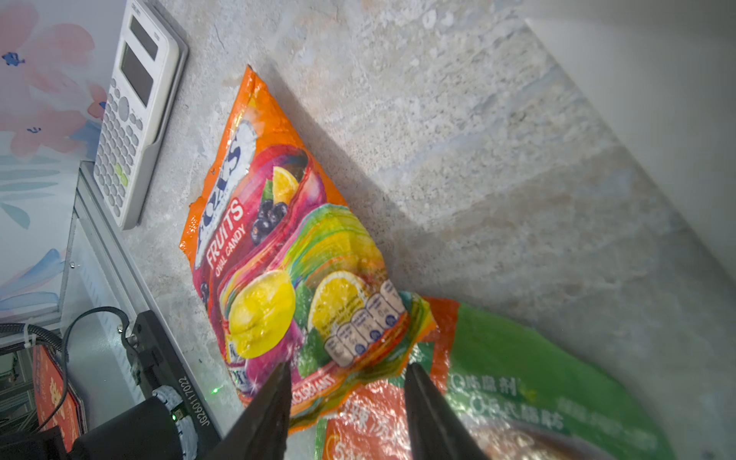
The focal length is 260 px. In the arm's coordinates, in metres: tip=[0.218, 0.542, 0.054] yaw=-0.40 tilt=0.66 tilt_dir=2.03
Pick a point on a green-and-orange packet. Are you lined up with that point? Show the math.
Green-and-orange packet: pixel (303, 301)
Going straight down, the gripper lands at: (358, 372)
Gap right in the picture ≈ -0.025 m
Gap up in the picture ≈ 0.022 m
Picture right, in the arm's axes = (cos(yaw), sin(yaw)) = (cos(-0.40), sin(-0.40)) = (0.921, -0.389)
Picture up, in the arm's axes = (-sin(yaw), cos(yaw)) = (0.389, 0.921)
Move = gap right × picture right + gap up × picture up = -0.025 × (0.921, -0.389) + 0.022 × (0.389, 0.921) = (-0.014, 0.030) m
Target = tip + move = (0.218, 0.542) + (-0.014, 0.030) = (0.204, 0.572) m
Distance to move = √((-0.014)² + 0.030²) = 0.033 m
Lined up (within 0.02 m)? 0.033 ≥ 0.02, so no
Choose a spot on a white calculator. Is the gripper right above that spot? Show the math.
White calculator: pixel (151, 50)
Going straight down, the gripper lands at: (358, 372)
Gap right in the picture ≈ -0.180 m
Gap up in the picture ≈ 0.168 m
Picture right, in the arm's axes = (cos(yaw), sin(yaw)) = (cos(-0.40), sin(-0.40)) = (0.921, -0.389)
Picture up, in the arm's axes = (-sin(yaw), cos(yaw)) = (0.389, 0.921)
Move = gap right × picture right + gap up × picture up = -0.180 × (0.921, -0.389) + 0.168 × (0.389, 0.921) = (-0.100, 0.225) m
Target = tip + move = (0.218, 0.542) + (-0.100, 0.225) = (0.118, 0.767) m
Distance to move = √((-0.100)² + 0.225²) = 0.246 m
Lined up (within 0.02 m)? 0.246 ≥ 0.02, so no
